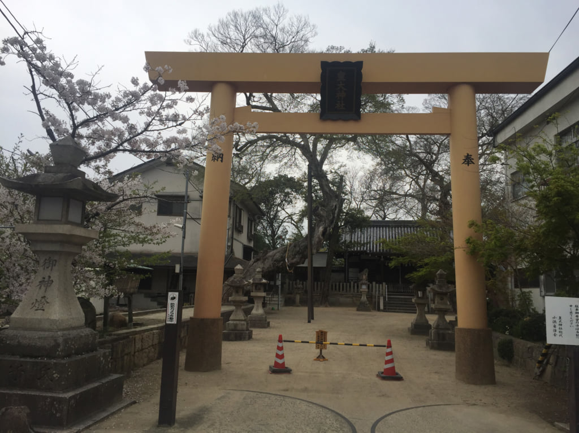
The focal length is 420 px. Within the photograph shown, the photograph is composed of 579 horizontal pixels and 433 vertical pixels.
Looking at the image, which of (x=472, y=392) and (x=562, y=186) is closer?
(x=562, y=186)

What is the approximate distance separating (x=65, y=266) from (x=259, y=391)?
11.4 ft

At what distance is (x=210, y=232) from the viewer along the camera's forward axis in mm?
7926

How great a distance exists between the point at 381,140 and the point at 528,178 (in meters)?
12.3

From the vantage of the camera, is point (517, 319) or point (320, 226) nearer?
point (517, 319)

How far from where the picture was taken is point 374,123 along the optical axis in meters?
8.36

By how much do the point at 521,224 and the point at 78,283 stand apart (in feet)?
29.4

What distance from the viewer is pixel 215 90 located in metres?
8.38

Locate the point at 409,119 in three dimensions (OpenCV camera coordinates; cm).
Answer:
(238, -194, 829)

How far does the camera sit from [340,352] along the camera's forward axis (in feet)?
35.4

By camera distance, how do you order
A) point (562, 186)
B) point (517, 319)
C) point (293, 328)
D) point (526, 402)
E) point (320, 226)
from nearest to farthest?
point (562, 186)
point (526, 402)
point (517, 319)
point (293, 328)
point (320, 226)

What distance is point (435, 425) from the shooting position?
530 centimetres

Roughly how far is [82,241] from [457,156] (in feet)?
22.0

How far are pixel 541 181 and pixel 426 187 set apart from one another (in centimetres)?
1867

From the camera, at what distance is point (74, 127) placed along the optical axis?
5.84 metres

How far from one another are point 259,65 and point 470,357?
681 centimetres

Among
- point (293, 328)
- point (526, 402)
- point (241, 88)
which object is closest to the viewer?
point (526, 402)

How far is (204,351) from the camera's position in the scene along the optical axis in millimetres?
7668

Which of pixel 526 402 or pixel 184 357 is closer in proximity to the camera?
pixel 526 402

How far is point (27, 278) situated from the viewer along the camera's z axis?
614 centimetres

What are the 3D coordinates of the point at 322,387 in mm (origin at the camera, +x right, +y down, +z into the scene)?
(567, 2939, 7141)

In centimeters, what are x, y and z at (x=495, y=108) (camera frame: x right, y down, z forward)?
(1063, -562, 2153)

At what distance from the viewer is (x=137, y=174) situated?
8086mm
